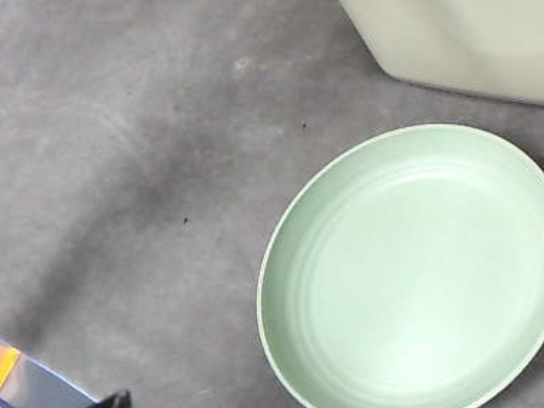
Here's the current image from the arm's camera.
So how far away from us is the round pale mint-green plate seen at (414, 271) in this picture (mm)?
Depth: 399 mm.
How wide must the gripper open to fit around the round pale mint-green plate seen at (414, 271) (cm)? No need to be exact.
19 cm, roughly.
